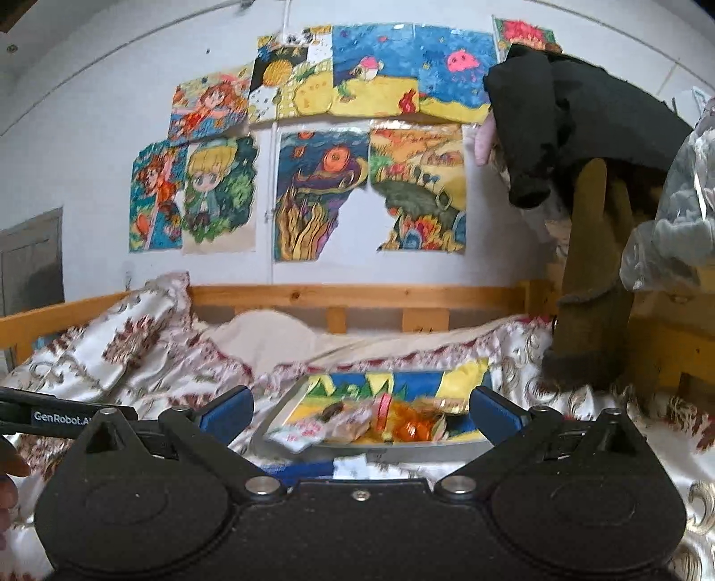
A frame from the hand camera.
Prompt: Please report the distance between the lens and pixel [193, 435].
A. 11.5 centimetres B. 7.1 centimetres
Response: B. 7.1 centimetres

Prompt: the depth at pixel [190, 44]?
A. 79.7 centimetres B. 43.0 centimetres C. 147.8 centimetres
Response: A. 79.7 centimetres

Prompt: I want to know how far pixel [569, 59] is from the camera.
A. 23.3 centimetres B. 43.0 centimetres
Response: B. 43.0 centimetres

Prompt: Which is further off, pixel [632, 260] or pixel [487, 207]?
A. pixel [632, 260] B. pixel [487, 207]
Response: B. pixel [487, 207]

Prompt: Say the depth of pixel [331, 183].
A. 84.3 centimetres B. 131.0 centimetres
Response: A. 84.3 centimetres

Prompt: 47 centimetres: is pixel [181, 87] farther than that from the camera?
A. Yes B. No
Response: A. Yes

